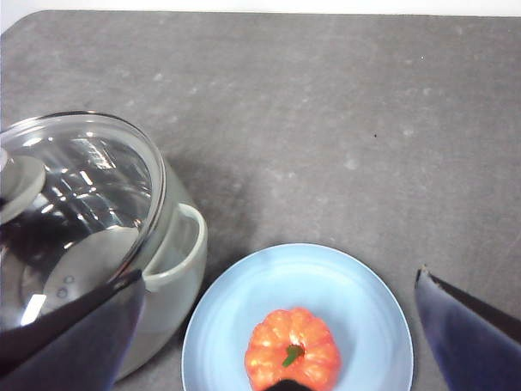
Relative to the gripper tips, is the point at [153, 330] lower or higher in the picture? lower
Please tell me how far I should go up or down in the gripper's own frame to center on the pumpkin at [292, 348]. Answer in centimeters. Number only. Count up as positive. -13.9
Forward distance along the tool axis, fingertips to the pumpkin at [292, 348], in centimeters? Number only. 12.4
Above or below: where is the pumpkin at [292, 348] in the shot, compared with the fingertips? below
